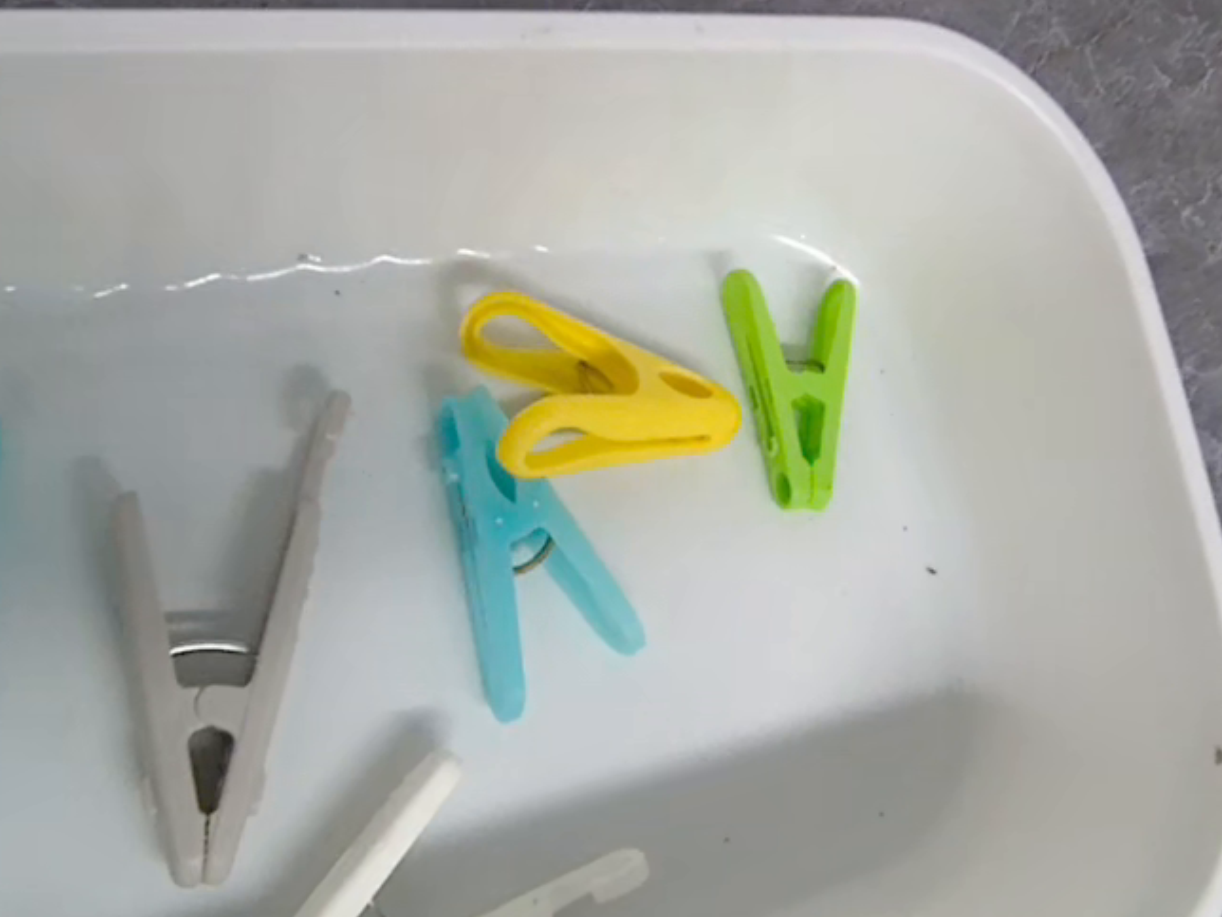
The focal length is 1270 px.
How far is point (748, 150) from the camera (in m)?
0.24
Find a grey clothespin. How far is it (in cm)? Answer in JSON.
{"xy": [211, 676], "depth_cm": 20.6}
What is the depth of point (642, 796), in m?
0.24
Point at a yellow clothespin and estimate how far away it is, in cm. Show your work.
Position in the image: (629, 409)
Opposite edges: (555, 476), (618, 339)
Size in pixels = √((618 - 555)² + (476 - 339)²) = 151 px
Actual size ≈ 3.0 cm
Depth = focal length · actual size / size in pixels = 1270 · 3.0 / 151 = 25.2 cm
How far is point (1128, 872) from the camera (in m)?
0.23
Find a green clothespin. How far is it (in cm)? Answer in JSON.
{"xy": [792, 392], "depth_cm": 26.6}
